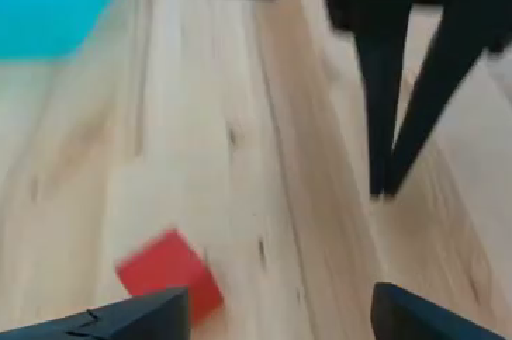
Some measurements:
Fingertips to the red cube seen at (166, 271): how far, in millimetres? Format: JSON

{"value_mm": 80}

